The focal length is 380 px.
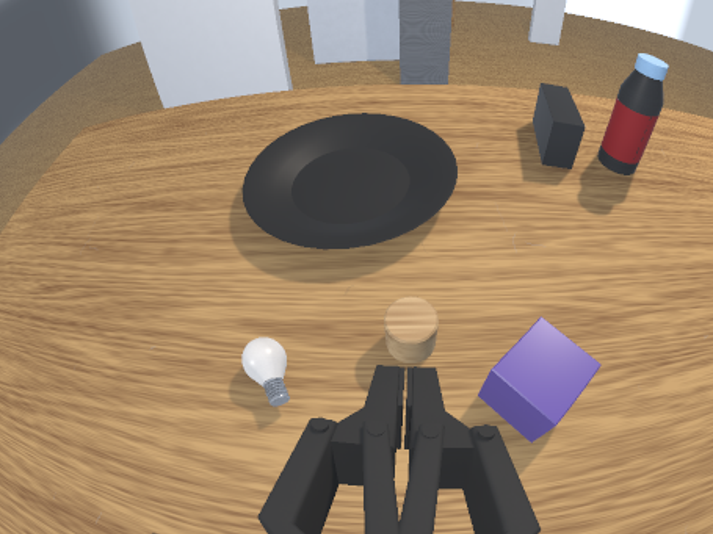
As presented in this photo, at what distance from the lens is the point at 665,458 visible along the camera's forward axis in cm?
14.4

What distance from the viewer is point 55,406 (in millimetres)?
210

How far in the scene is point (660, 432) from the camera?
0.154 meters

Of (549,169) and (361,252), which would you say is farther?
(549,169)

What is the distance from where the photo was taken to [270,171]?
0.317 metres

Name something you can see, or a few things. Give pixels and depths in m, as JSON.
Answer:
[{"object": "bulb", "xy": [267, 368], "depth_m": 0.196}, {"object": "bottle", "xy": [633, 116], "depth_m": 0.245}, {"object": "cube", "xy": [538, 379], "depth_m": 0.154}, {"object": "block", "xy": [557, 126], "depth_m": 0.273}, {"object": "plate", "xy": [350, 180], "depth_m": 0.311}, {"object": "cylinder", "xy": [411, 329], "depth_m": 0.193}]

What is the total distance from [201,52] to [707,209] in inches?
88.72

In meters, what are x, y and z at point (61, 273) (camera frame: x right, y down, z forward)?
(-0.292, 0.010, 0.293)

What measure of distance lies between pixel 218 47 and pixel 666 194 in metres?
2.136

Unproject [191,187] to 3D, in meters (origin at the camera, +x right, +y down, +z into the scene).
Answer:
(-0.164, -0.076, 0.341)

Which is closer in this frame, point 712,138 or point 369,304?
point 369,304

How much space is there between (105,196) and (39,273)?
0.114 meters

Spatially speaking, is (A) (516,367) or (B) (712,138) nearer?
(A) (516,367)

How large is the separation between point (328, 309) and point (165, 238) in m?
0.169

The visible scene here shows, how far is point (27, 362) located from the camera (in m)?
0.234

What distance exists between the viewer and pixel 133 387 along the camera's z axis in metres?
0.217

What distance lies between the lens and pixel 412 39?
1738 mm

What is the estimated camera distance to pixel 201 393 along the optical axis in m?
0.212
